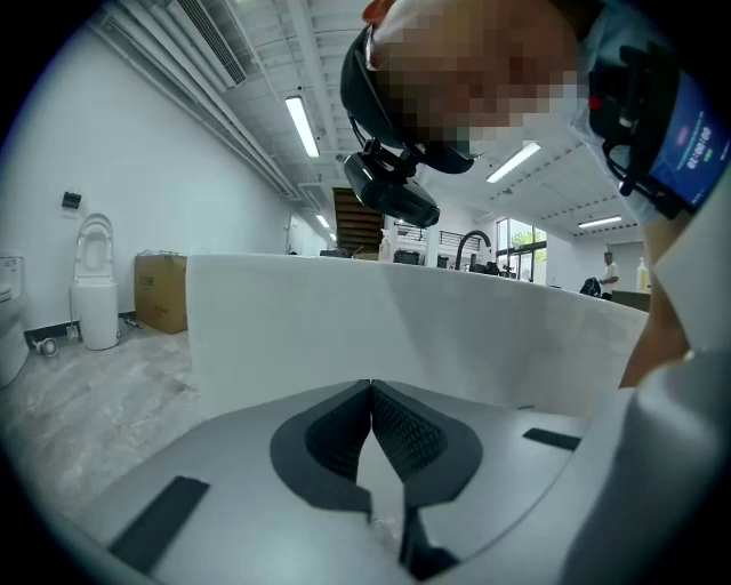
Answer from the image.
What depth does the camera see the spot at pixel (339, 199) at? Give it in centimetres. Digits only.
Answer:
403.6
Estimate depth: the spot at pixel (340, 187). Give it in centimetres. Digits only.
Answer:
371.0
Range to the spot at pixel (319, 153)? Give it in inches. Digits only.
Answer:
90.2
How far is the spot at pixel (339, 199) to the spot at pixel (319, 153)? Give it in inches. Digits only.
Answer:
68.9
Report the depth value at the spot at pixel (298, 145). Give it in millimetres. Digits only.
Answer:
2422
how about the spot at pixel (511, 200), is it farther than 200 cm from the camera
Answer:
Yes
